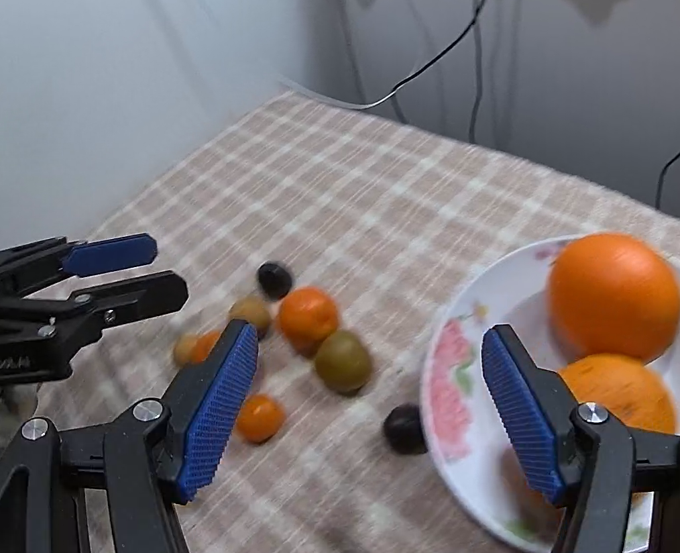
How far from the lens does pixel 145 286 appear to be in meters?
0.17

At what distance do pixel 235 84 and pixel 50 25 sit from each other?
0.802 feet

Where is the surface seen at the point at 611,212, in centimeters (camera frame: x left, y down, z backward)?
(-20.3, -4.3, -25.9)

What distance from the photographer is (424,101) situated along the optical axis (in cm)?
53.7

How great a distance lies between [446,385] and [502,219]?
0.478 ft

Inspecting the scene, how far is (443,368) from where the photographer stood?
0.20 meters

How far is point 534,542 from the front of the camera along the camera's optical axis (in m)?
0.13

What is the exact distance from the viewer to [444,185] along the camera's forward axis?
1.039ft

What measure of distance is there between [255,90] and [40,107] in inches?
10.73

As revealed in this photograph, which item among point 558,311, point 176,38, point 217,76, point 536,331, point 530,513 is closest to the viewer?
point 530,513

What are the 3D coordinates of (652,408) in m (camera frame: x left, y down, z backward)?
(-0.120, 0.057, -0.123)

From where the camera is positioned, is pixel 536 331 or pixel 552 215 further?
pixel 552 215

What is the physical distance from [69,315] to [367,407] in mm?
157

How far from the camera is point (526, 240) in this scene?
0.869 ft

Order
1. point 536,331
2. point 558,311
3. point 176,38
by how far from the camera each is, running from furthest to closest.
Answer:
point 176,38
point 536,331
point 558,311

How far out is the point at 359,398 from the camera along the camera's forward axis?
0.23m

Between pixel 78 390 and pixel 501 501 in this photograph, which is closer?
pixel 501 501

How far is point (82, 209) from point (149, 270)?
0.477 feet

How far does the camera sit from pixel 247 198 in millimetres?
367

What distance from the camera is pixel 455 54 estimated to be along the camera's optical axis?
444mm

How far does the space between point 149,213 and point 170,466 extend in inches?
14.64

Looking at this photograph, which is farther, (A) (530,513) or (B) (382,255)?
(B) (382,255)

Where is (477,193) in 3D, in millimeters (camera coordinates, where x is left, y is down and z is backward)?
(-106, -63, -304)
